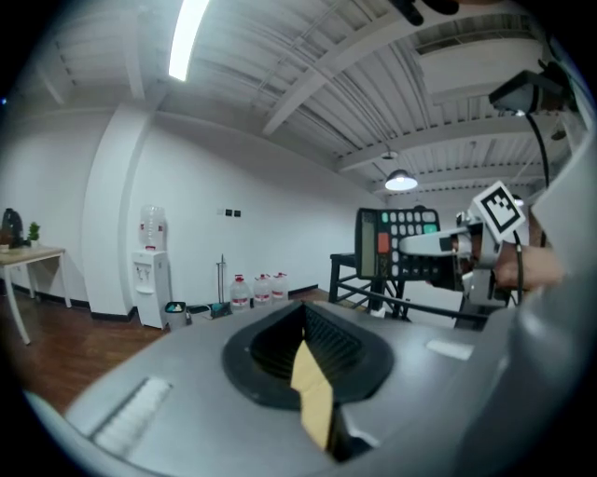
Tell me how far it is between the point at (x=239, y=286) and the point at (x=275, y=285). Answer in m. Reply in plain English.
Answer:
A straight line from the point at (x=239, y=286) to the point at (x=275, y=285) would be 0.545 m long.
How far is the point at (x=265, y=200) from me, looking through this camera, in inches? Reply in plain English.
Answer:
The depth of the point at (x=265, y=200) is 80.5 in.
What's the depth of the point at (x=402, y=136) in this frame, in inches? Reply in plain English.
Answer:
From where the picture was taken, the point at (x=402, y=136) is about 70.1 in away.
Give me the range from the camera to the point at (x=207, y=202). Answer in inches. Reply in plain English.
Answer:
The distance from the camera to the point at (x=207, y=202) is 61.4 in.
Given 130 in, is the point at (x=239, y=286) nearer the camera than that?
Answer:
yep
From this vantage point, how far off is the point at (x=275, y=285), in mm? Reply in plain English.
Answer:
The distance from the camera to the point at (x=275, y=285) is 1998 mm.
